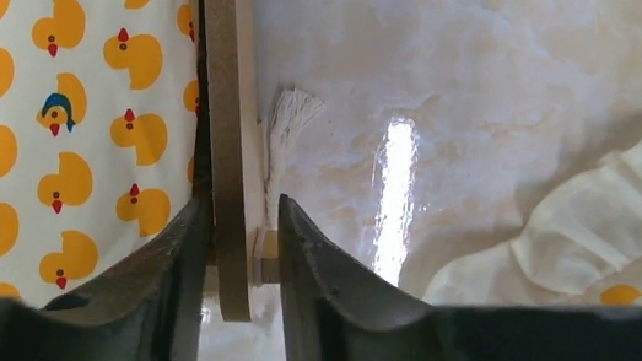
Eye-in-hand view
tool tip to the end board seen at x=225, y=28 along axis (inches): 1.1
